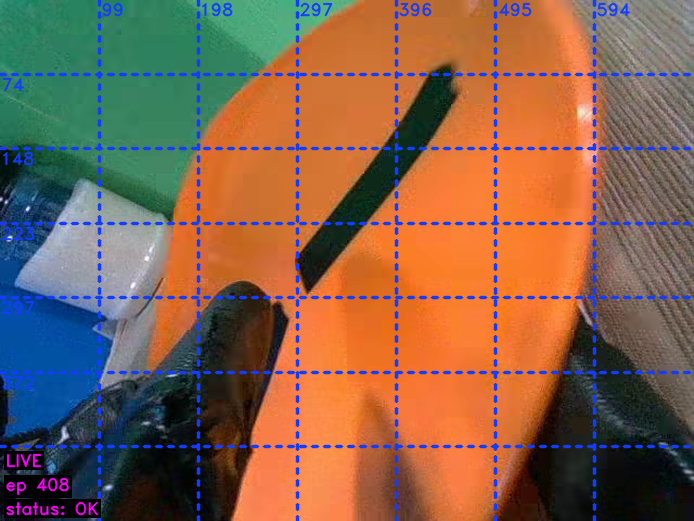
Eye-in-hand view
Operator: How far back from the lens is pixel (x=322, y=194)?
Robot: 6.7 inches.
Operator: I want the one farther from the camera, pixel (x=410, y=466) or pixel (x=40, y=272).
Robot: Pixel (x=40, y=272).
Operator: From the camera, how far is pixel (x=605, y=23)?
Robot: 5.3 inches.
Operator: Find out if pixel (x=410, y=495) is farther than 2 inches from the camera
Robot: Yes.
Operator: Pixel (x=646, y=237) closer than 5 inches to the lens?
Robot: Yes.
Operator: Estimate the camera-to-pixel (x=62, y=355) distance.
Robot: 16.9 inches.
